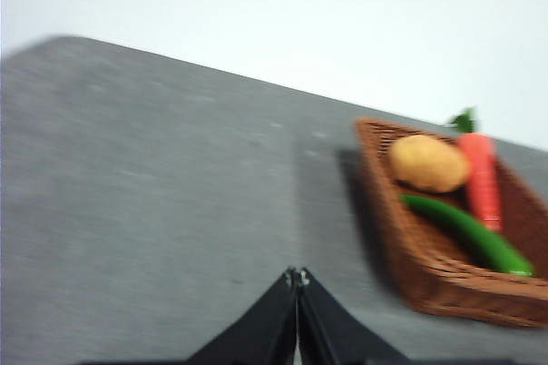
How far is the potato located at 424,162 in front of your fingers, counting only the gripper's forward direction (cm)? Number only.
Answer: 33.2
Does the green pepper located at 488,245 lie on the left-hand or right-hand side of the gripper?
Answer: right
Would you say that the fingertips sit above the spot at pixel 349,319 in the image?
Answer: yes
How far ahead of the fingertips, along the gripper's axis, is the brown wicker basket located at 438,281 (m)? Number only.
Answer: 0.130
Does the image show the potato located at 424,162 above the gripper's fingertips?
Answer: yes
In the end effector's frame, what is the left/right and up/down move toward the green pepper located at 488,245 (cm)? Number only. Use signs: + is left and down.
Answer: -17.2, 9.8
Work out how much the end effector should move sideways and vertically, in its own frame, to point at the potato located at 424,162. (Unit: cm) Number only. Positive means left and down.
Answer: -14.2, 5.2
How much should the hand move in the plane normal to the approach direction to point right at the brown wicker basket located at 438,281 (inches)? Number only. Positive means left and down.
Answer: -3.8, 3.2
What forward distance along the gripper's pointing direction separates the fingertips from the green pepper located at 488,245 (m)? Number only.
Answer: 0.218
